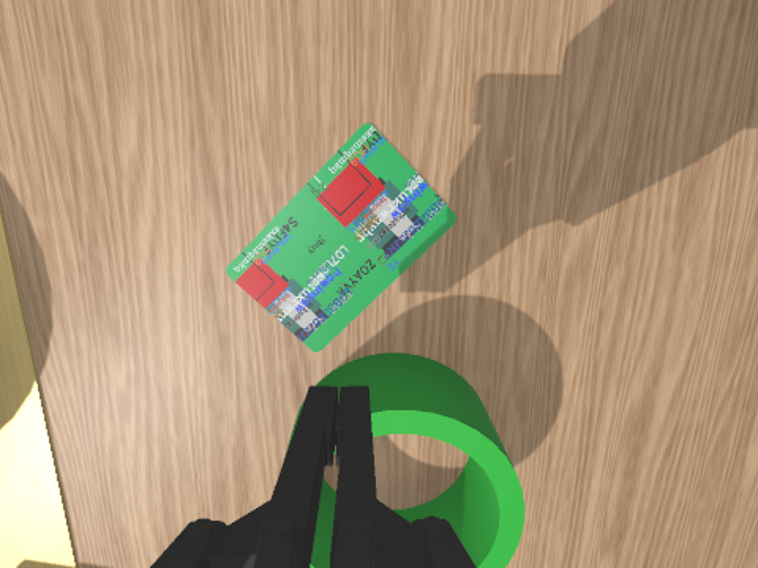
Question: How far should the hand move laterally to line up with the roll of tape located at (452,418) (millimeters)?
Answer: right 39 mm

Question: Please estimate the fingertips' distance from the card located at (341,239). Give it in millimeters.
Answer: 69 mm

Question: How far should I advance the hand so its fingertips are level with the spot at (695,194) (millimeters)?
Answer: 55 mm

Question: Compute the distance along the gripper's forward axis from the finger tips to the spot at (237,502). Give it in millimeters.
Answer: 50 mm

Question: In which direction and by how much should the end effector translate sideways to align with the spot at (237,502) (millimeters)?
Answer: left 56 mm

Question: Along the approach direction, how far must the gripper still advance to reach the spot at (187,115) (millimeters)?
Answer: 55 mm

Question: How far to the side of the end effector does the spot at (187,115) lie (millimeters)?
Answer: left 60 mm

